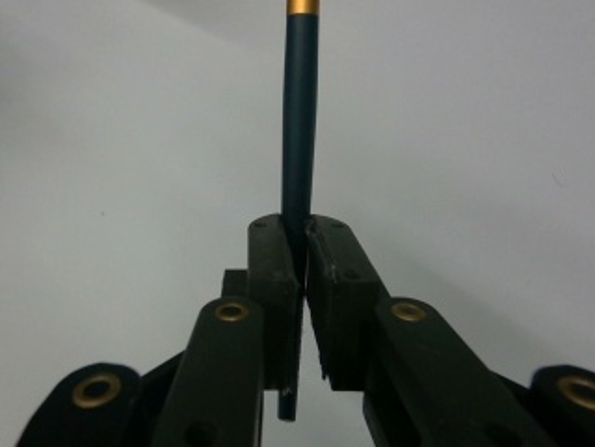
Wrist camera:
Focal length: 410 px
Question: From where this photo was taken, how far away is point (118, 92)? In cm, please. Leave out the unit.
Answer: 23.4

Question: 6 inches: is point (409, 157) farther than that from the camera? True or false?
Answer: true

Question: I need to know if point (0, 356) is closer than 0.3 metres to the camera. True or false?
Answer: true

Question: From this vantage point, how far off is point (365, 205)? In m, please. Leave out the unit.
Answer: 0.189

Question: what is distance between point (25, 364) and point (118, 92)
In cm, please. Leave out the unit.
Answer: 15.7

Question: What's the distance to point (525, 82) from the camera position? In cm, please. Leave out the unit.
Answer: 20.3

